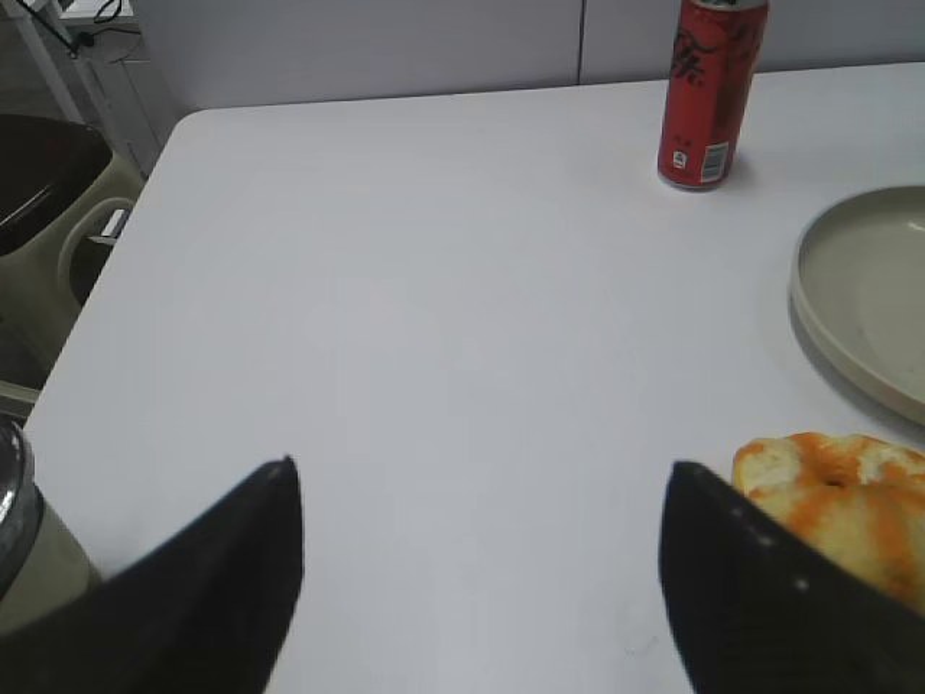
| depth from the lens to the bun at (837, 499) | 11.4in |
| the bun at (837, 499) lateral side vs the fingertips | right |
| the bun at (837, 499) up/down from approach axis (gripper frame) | down by 3.7in |
